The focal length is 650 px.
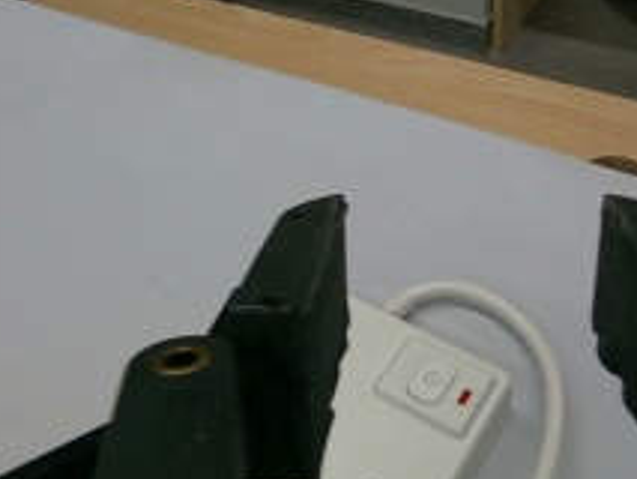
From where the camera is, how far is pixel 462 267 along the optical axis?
0.996 ft

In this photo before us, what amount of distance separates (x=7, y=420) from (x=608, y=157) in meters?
0.333

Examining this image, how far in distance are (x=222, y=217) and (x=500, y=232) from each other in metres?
0.145

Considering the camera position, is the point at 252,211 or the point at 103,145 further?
the point at 103,145

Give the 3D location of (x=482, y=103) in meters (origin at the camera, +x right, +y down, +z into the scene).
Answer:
(0.110, -0.091, 0.422)

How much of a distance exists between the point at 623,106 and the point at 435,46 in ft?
3.952

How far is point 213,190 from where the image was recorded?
369mm

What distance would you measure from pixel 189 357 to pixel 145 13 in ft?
1.819

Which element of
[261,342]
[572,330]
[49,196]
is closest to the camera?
[261,342]

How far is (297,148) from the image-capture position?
38.3cm

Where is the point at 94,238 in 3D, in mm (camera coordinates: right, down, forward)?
(-113, -2, 356)

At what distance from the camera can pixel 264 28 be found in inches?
20.78

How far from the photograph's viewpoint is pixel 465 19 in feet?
4.968

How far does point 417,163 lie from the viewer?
0.360 m

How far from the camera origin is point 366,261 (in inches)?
12.44

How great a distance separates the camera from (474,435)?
0.729 ft

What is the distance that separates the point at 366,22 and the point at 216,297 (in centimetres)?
144.3

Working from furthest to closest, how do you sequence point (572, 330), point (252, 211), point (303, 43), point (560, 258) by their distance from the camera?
1. point (303, 43)
2. point (252, 211)
3. point (560, 258)
4. point (572, 330)

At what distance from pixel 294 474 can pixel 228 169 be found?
310 millimetres

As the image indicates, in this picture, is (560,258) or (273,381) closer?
(273,381)

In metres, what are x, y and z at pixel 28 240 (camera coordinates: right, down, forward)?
(-0.148, 0.000, 0.362)

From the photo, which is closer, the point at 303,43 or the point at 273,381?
the point at 273,381

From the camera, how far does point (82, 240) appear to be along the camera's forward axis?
35.6 centimetres
